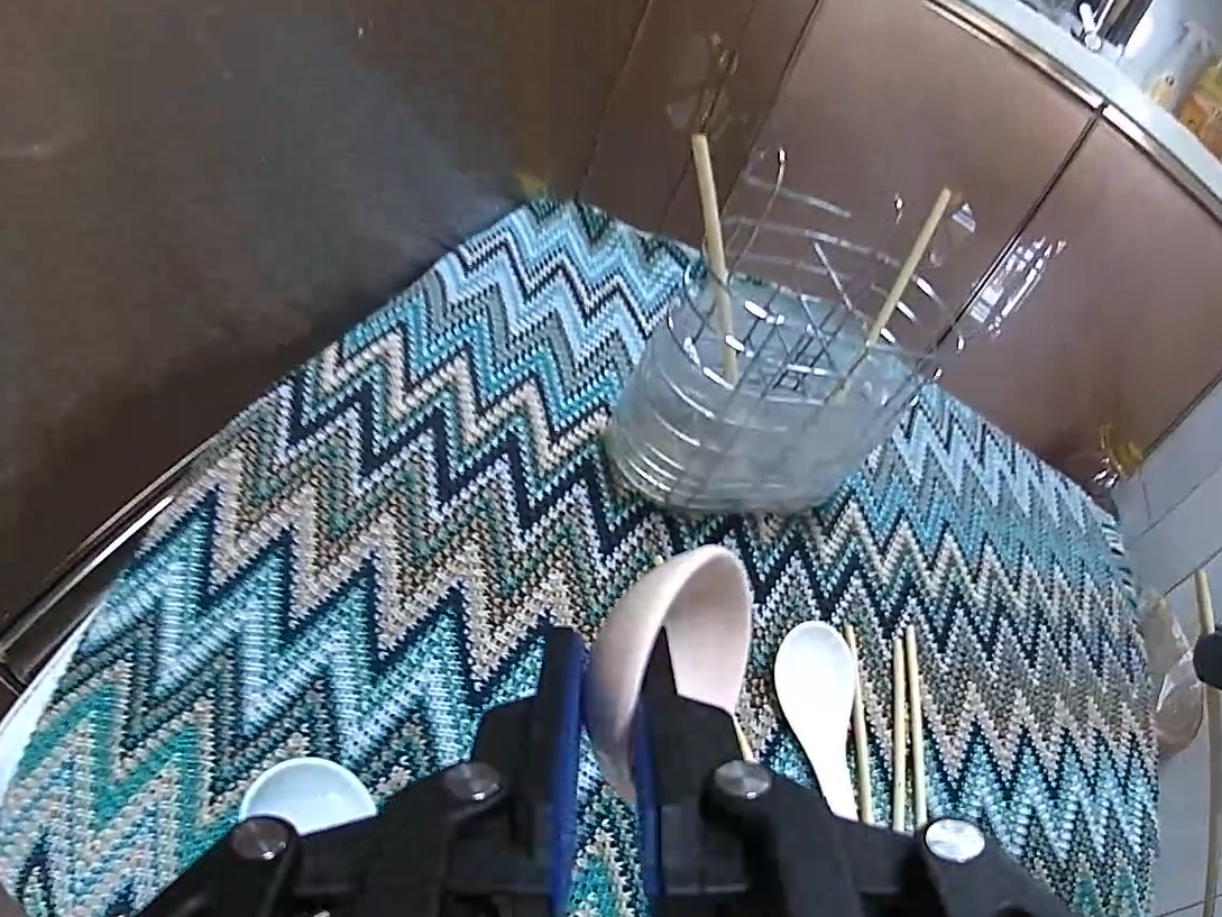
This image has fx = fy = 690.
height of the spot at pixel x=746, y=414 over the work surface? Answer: 7.8 cm
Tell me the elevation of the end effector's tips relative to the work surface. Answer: 14.7 cm
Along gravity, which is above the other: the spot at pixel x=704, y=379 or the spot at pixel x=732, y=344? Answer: the spot at pixel x=732, y=344
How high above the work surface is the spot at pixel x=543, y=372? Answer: 0.0 cm
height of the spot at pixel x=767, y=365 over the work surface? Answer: 10.5 cm
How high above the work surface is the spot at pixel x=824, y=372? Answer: 10.3 cm
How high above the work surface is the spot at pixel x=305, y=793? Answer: 1.8 cm
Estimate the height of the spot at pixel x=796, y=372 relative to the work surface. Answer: 10.2 cm
